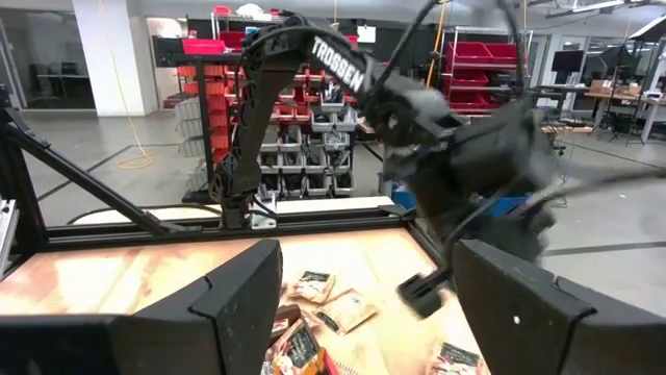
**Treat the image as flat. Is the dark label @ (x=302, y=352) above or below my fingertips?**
In the image, the dark label @ (x=302, y=352) is below the fingertips.

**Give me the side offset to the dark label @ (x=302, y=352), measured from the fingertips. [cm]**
My estimate is 4.6 cm to the left.

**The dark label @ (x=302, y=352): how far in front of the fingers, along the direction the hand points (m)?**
0.177 m forward.

